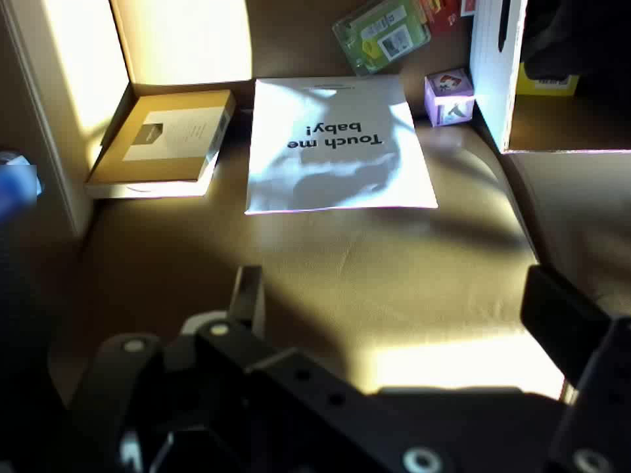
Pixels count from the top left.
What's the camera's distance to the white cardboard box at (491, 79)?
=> It's roughly 64.3 cm from the lens.
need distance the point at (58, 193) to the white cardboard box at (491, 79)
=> roughly 58.0 cm
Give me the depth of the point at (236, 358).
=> Depth: 10.5 cm.
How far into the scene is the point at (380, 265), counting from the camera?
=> Looks like 56.3 cm.
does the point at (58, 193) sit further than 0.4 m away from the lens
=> Yep.
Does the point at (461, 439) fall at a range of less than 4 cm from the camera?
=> Nope.
